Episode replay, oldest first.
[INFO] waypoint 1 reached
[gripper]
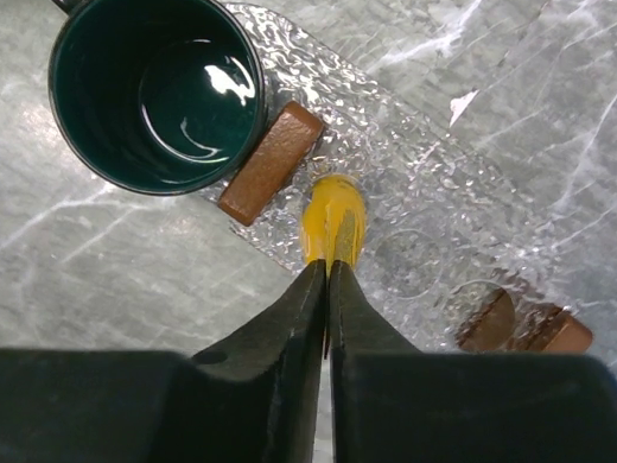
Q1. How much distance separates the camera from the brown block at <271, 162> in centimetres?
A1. About 20.8 centimeters.

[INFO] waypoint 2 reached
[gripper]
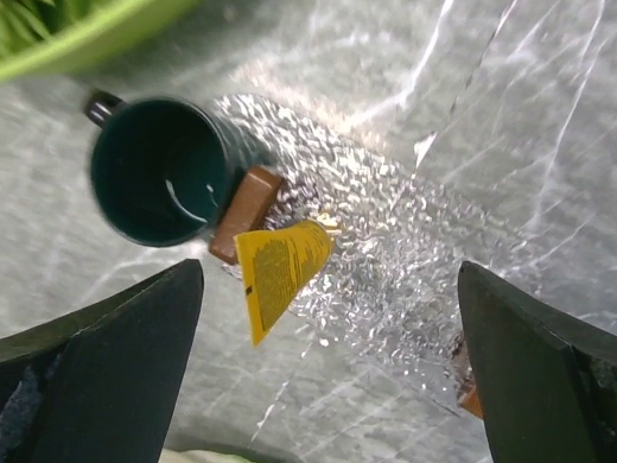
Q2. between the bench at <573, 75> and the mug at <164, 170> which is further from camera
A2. The mug.

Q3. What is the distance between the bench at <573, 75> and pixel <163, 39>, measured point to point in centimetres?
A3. About 30.3 centimeters.

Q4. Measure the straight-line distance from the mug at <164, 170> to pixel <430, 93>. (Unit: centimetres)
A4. About 20.2 centimeters.

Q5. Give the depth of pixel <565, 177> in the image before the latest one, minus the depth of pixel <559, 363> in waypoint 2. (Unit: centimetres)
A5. 21.3 centimeters.

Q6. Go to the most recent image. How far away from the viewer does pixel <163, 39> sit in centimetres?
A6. About 36.2 centimeters.

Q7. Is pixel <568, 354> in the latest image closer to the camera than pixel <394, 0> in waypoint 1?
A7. Yes.

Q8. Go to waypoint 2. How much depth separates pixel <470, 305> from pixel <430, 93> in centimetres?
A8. About 19.0 centimeters.

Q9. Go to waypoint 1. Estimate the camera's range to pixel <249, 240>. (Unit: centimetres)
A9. About 30.1 centimeters.

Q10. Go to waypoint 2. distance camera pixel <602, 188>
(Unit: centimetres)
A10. About 30.6 centimeters.

